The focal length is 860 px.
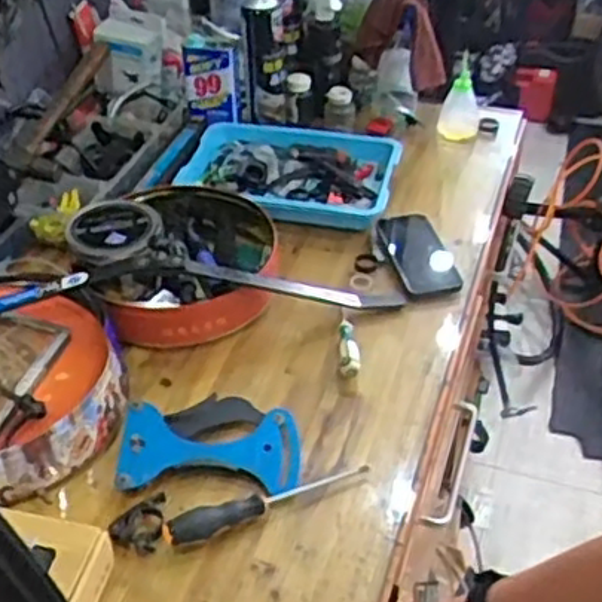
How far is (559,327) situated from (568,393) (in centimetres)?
22.3

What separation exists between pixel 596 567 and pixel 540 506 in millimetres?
1473

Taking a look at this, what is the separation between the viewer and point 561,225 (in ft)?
8.150

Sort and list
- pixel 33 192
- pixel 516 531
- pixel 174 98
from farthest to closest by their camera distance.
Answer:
1. pixel 516 531
2. pixel 174 98
3. pixel 33 192

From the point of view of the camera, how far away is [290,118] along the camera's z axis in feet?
4.960

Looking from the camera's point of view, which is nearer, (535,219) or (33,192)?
(33,192)

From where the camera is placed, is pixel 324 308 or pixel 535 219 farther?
pixel 535 219

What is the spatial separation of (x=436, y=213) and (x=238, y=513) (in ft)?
2.492

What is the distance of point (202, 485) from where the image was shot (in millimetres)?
920

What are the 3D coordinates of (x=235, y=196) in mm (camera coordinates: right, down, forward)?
(-99, -157, 1292)

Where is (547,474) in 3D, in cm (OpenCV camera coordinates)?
(56.6, 39.9, 199.6)

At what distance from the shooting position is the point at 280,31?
145.8 centimetres

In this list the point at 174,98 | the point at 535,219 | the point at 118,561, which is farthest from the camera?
the point at 535,219

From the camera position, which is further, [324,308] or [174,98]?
[174,98]

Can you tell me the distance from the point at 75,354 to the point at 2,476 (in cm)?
17.9

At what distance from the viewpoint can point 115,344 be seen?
103.7 cm

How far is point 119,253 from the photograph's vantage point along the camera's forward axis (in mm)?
1066

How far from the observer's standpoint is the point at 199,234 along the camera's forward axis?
4.184 feet

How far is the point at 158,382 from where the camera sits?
1.061 meters

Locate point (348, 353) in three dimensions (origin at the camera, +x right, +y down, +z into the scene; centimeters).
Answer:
(5.8, 6.3, 105.3)

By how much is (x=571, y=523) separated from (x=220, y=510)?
4.156 ft

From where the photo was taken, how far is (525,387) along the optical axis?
2202mm

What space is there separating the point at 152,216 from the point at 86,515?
1.352 feet
